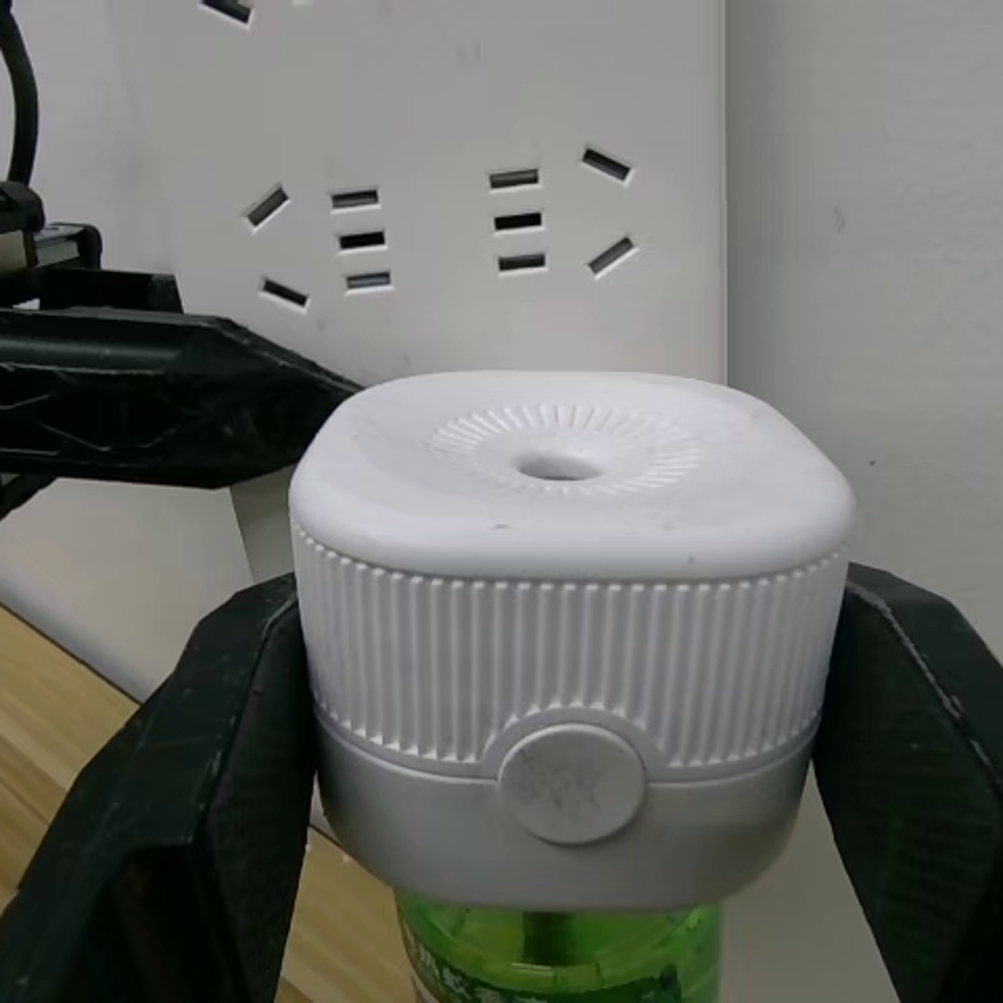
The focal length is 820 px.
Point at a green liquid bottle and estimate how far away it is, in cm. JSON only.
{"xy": [471, 955], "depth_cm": 8.8}
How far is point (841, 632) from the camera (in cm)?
8.5
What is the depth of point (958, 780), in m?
0.063
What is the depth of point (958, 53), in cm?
11.6
